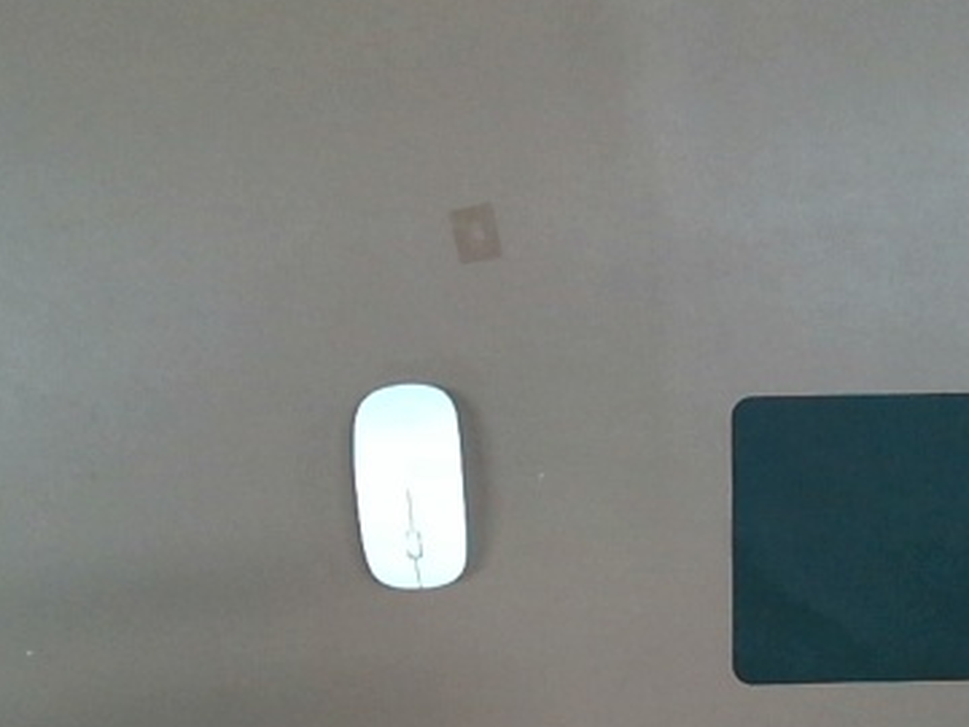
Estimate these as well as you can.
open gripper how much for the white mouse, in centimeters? 5.9 centimeters
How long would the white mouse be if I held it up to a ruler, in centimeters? 11.2 centimeters
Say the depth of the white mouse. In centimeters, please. 56.9 centimeters
